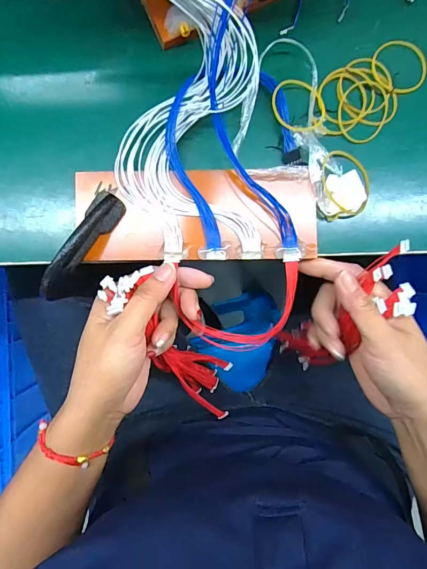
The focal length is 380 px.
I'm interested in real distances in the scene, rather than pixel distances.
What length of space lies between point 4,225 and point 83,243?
0.077m

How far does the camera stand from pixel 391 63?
31.4 cm

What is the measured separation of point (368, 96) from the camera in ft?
1.031

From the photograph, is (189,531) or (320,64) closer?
(189,531)

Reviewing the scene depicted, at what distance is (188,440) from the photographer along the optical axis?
391mm

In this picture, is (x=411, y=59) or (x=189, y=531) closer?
(x=189, y=531)

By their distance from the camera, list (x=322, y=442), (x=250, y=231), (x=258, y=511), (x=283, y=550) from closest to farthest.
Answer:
(x=283, y=550) < (x=258, y=511) < (x=250, y=231) < (x=322, y=442)

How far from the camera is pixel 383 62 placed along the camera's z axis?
1.031ft

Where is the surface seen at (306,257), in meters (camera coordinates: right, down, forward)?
(0.075, -0.022, 0.309)

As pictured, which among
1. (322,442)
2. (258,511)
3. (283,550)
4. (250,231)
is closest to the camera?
(283,550)

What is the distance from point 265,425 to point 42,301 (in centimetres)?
30.0

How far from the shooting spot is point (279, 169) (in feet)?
0.978

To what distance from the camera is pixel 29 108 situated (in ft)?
1.062

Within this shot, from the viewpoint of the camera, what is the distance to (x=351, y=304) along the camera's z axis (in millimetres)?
303

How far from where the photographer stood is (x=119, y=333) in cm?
27.8

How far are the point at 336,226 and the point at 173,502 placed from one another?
24.1 centimetres

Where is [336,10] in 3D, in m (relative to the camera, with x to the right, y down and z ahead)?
(0.101, -0.225, 0.315)

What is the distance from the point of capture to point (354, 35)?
317 millimetres

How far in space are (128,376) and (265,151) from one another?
0.212 m

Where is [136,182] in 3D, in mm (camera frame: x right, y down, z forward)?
(-63, -83, 311)

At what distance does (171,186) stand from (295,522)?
0.821 feet

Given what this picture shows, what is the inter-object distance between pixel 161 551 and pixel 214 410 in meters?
0.208

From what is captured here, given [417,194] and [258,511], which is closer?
[258,511]
